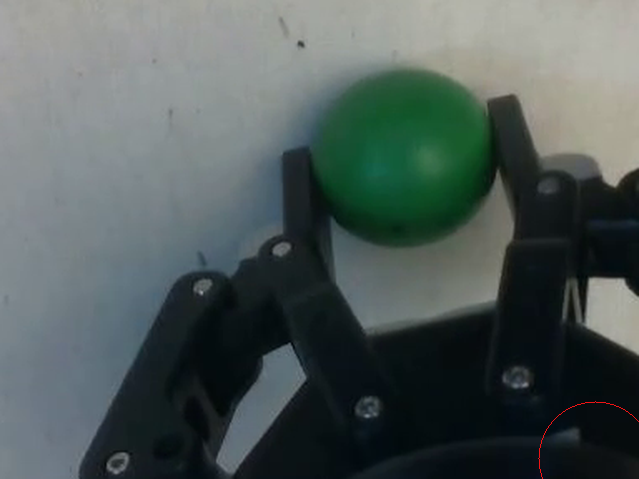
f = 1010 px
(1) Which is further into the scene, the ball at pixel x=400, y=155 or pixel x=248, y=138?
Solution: pixel x=248, y=138
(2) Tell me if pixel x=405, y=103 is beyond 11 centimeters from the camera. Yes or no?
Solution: yes
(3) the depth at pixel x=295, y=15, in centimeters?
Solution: 24.7 centimeters
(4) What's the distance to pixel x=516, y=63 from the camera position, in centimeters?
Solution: 25.8 centimeters
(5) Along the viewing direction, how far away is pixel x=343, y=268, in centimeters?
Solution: 28.6 centimeters
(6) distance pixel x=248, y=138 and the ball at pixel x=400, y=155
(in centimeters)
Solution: 5.1 centimeters
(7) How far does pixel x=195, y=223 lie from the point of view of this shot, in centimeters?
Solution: 27.5 centimeters
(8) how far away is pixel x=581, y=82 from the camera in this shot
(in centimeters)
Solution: 26.2 centimeters
